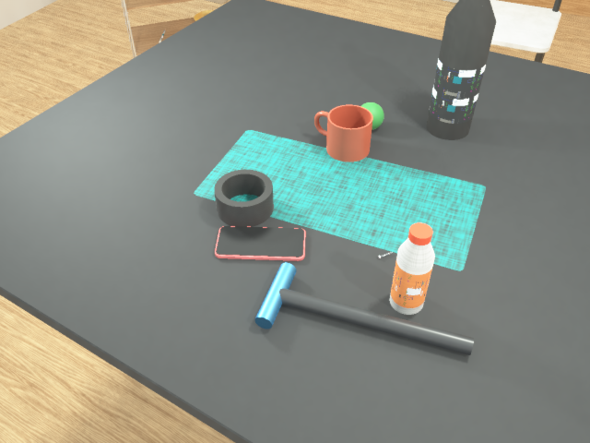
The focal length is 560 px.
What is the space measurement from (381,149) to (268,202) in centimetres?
29.9

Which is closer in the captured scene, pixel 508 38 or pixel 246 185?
pixel 246 185

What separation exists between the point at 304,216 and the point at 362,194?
122mm

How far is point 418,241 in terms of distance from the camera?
73.8cm

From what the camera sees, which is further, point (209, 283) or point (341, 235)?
point (341, 235)

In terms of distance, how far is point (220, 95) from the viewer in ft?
4.216

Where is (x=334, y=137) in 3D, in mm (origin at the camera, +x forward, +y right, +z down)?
(1072, 75, -162)

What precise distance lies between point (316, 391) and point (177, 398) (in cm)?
18.3

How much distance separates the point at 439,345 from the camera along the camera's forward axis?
772 millimetres

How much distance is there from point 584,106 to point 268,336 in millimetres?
900

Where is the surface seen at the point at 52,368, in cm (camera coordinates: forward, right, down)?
(174.7, -77.1, 46.7)

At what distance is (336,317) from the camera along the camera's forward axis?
80.7cm

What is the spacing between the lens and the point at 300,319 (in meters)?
0.820

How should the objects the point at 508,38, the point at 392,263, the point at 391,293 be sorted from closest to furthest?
the point at 391,293, the point at 392,263, the point at 508,38

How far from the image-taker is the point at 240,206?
36.66 inches

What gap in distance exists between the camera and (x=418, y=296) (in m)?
0.801

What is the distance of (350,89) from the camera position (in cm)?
129.7
